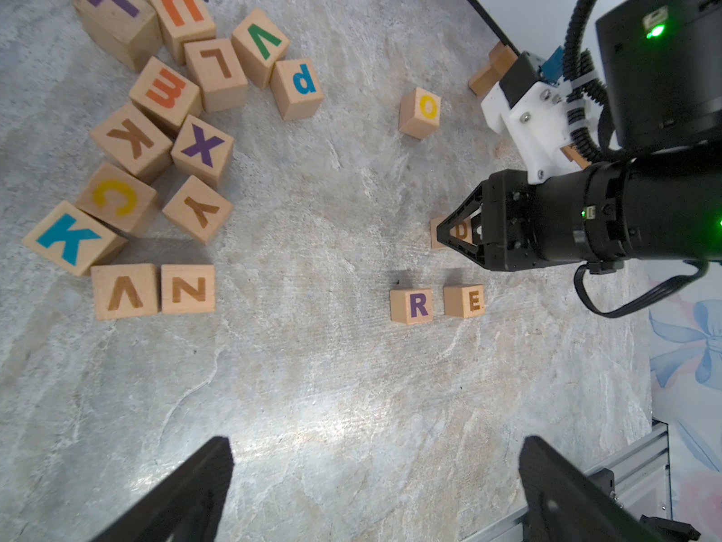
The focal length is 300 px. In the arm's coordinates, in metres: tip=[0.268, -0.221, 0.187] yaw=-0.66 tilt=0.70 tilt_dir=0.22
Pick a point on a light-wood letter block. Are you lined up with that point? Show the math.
Light-wood letter block: at (187, 281)
Going straight down, the gripper lands at: (278, 352)
Error right in the image ≈ -0.062 m
Error up in the image ≈ 0.053 m
Image right, in the arm's axes = (cos(yaw), sin(yaw)) = (cos(-0.66), sin(-0.66)) = (0.790, -0.613)
Image up, in the arm's axes = (-sin(yaw), cos(yaw)) = (0.613, 0.790)
Move = error right × image right + error up × image up = -0.062 × (0.790, -0.613) + 0.053 × (0.613, 0.790) = (-0.016, 0.080) m
Goal = tip + move = (0.268, -0.221) + (-0.016, 0.080) = (0.252, -0.141) m
Length of the move = √((-0.016)² + 0.080²) = 0.082 m
Lined up (within 0.02 m)? 0.082 ≥ 0.02, so no
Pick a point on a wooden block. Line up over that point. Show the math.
Wooden block: at (69, 238)
Going straight down, the gripper lands at: (278, 352)
Error right in the image ≈ -0.119 m
Error up in the image ≈ 0.075 m
Image right, in the arm's axes = (cos(yaw), sin(yaw)) = (cos(-0.66), sin(-0.66)) = (0.790, -0.613)
Image up, in the arm's axes = (-sin(yaw), cos(yaw)) = (0.613, 0.790)
Move = error right × image right + error up × image up = -0.119 × (0.790, -0.613) + 0.075 × (0.613, 0.790) = (-0.048, 0.132) m
Goal = tip + move = (0.268, -0.221) + (-0.048, 0.132) = (0.220, -0.089) m
Length of the move = √((-0.048)² + 0.132²) = 0.140 m
Lined up to begin with (within 0.02 m)? 0.140 ≥ 0.02, so no
